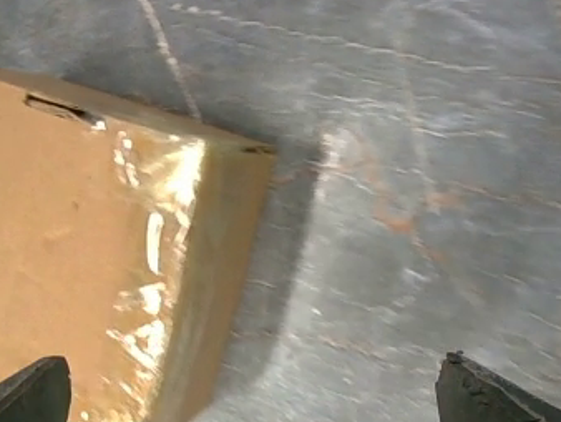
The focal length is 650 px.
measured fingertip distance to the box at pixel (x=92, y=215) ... 8.5 cm
